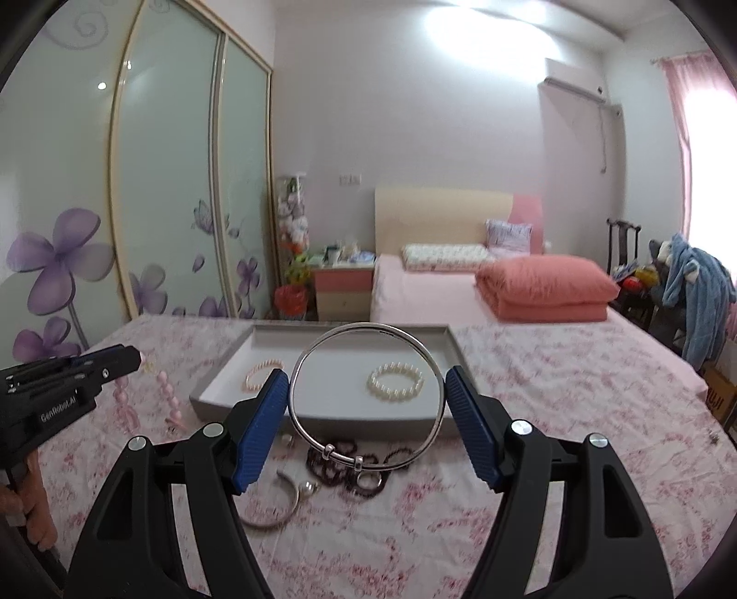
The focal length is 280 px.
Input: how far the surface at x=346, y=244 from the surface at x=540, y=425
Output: 2153 millimetres
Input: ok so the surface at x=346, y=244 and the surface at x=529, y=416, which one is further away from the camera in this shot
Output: the surface at x=346, y=244
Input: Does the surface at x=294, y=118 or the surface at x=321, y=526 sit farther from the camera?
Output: the surface at x=294, y=118
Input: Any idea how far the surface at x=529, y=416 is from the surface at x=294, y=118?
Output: 2531 millimetres
